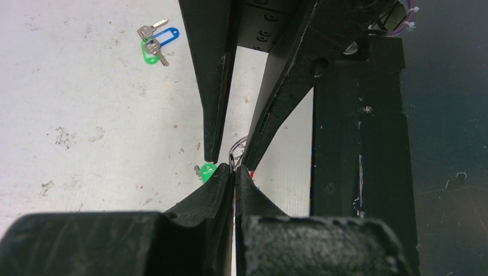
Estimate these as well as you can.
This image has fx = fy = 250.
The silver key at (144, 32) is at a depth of 15.8 inches.
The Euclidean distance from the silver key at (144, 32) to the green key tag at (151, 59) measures 2.1 inches.
